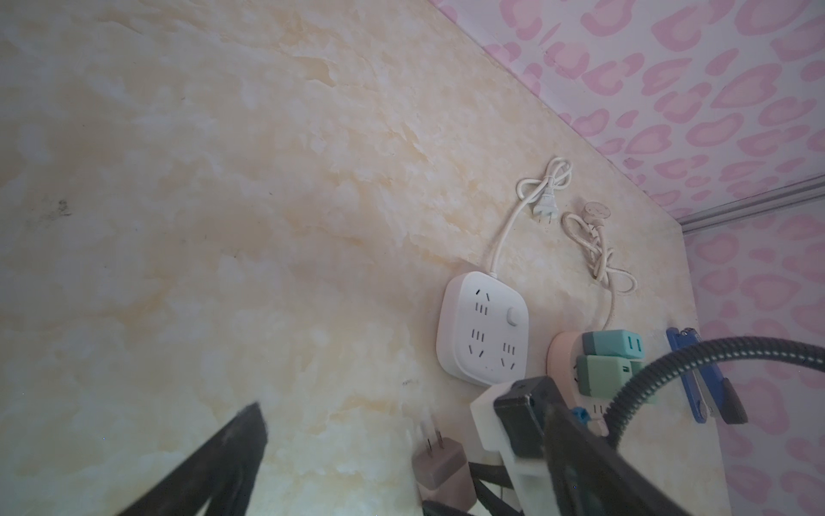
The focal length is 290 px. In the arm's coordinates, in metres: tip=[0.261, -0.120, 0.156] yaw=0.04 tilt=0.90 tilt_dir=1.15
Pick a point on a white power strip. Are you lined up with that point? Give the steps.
White power strip: at (484, 332)
Where the gripper would land if lowered straight down: (300, 387)
Gap right in the picture: about 0.162 m
Gap up in the picture: about 0.041 m
Picture right, in the arm's axes = (cos(yaw), sin(yaw)) = (cos(0.04), sin(0.04)) = (0.999, 0.040)
Picture up, in the arm's axes = (-sin(yaw), cos(yaw)) = (-0.040, 0.999)
Move = gap right * picture right + gap up * picture up = 0.162 * (0.999, 0.040) + 0.041 * (-0.040, 0.999) = (0.160, 0.047) m
Target = tip + move = (0.261, -0.120) + (0.160, 0.047) = (0.421, -0.073) m
Distance to move = sqrt(0.160^2 + 0.047^2) = 0.167 m
Lined up (within 0.02 m)? 0.167 >= 0.02, so no
